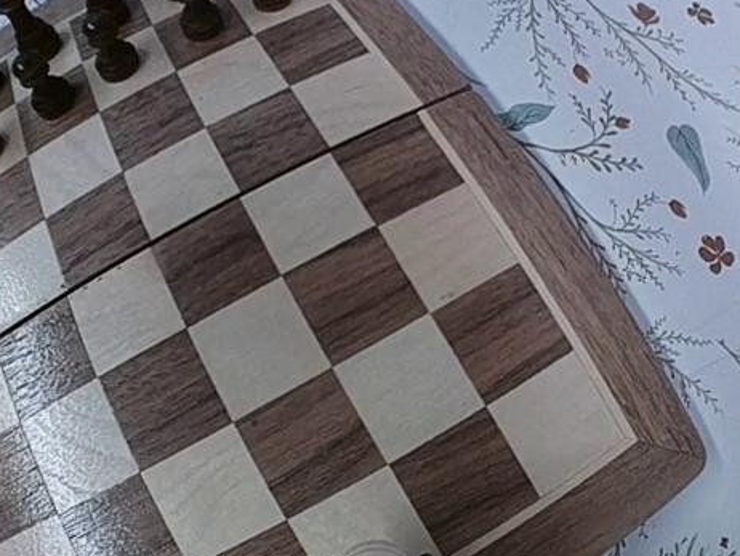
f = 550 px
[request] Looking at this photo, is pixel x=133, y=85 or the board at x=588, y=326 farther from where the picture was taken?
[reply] pixel x=133, y=85
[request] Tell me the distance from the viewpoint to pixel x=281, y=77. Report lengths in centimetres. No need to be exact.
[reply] approximately 17 centimetres
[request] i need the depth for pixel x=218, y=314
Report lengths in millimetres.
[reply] approximately 148 millimetres
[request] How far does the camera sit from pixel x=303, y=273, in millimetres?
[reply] approximately 152 millimetres
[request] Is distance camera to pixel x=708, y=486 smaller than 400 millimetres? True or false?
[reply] true
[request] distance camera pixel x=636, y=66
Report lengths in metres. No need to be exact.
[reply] approximately 0.21 metres
